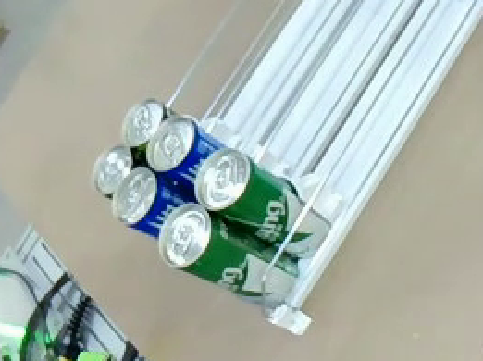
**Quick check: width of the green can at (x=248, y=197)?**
About 1.9 in

